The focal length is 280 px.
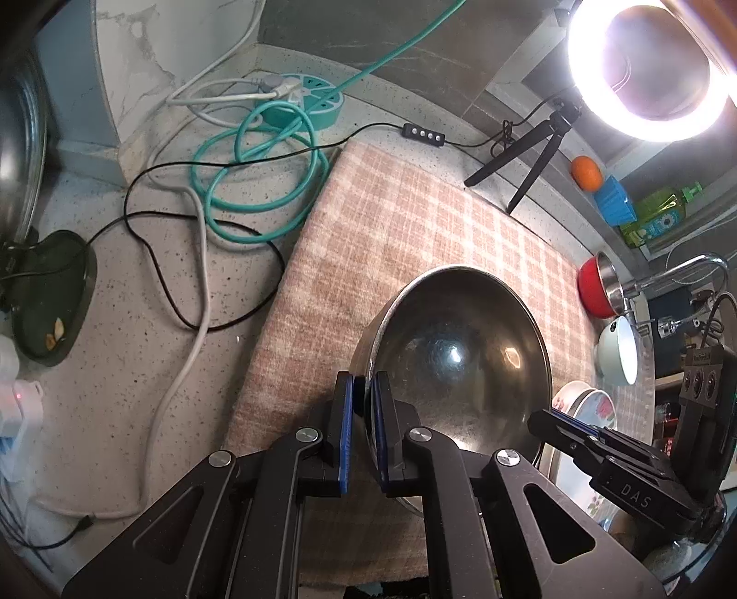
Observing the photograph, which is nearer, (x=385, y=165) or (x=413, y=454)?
(x=413, y=454)

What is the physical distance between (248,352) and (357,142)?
0.242m

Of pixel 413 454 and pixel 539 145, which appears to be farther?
pixel 539 145

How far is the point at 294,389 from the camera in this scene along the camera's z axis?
0.185 metres

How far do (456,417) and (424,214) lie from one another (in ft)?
0.650

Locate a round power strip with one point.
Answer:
(299, 102)

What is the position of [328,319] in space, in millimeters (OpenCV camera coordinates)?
(-26, 10, 208)

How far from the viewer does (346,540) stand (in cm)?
16.2

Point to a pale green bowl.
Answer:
(617, 350)

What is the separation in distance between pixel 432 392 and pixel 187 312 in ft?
0.638

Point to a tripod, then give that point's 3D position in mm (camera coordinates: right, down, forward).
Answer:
[566,117], at (256, -238, 227)

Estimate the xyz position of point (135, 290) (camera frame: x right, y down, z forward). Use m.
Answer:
(-0.196, -0.013, 0.186)

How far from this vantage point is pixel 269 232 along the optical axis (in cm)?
24.5

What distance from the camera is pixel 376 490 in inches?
7.17

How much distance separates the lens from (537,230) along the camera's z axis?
16.41 inches

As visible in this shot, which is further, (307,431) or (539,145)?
(539,145)

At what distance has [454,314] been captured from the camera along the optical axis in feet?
0.575

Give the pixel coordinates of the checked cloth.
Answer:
(414, 231)

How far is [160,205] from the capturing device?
0.694ft

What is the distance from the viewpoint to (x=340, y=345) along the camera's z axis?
206 millimetres

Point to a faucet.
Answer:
(681, 272)

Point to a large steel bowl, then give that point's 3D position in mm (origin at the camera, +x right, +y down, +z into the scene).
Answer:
[460, 359], at (64, 35, 176)

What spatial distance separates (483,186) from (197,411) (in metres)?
0.467
